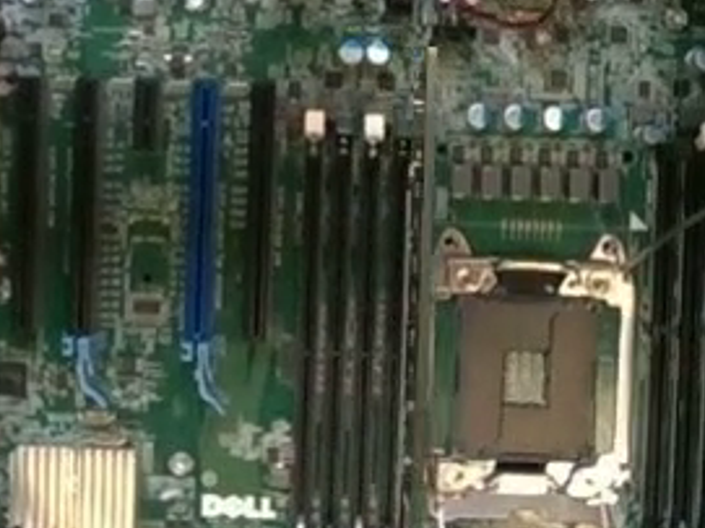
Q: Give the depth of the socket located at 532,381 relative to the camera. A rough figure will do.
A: 37 centimeters.
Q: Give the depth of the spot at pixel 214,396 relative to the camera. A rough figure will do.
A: 37 centimeters.
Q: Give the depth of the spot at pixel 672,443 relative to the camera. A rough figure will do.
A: 37 centimeters.
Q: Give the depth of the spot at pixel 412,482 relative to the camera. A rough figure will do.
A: 37 centimeters.
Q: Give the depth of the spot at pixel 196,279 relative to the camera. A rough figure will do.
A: 36 centimeters.
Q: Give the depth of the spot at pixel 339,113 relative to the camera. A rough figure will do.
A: 36 centimeters.
